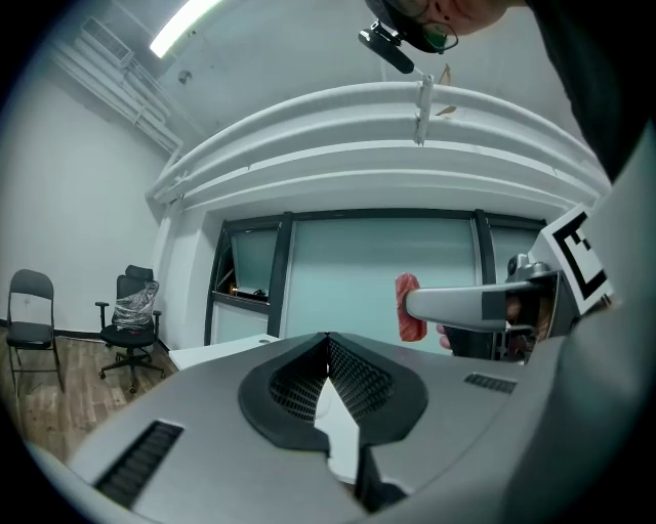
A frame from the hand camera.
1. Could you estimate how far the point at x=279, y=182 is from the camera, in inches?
47.2 in
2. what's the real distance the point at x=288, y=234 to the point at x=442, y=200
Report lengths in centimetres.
130.2 cm
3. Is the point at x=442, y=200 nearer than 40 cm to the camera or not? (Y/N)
N
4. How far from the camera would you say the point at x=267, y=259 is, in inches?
63.8 in
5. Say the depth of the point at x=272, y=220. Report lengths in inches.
57.6 in
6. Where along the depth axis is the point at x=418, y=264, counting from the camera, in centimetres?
106.1 cm
